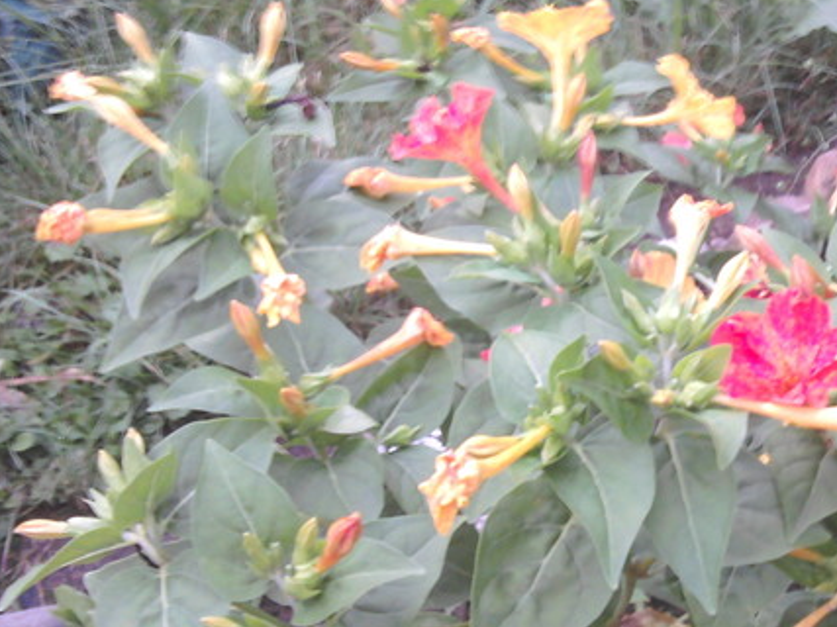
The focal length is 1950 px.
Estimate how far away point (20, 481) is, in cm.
111.2
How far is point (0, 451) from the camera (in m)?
1.125
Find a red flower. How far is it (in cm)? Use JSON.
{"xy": [788, 351], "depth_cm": 63.8}
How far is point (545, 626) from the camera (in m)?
0.657
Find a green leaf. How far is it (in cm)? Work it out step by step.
Location: (692, 508)
Edge pixels: (683, 418), (706, 608)
Span in pixels = √((706 - 683)² + (608 - 418)²) = 191 px
Physical span ≈ 6.2 cm
Depth = focal length × physical span / span in pixels = 1950 × 6.2 / 191 = 63.3 cm
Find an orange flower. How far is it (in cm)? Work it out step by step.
Location: (97, 220)
Edge pixels: (36, 228), (173, 212)
Span in pixels = √((173 - 36)² + (228 - 212)²) = 138 px
Physical span ≈ 5.3 cm
Depth = focal length × physical span / span in pixels = 1950 × 5.3 / 138 = 74.9 cm
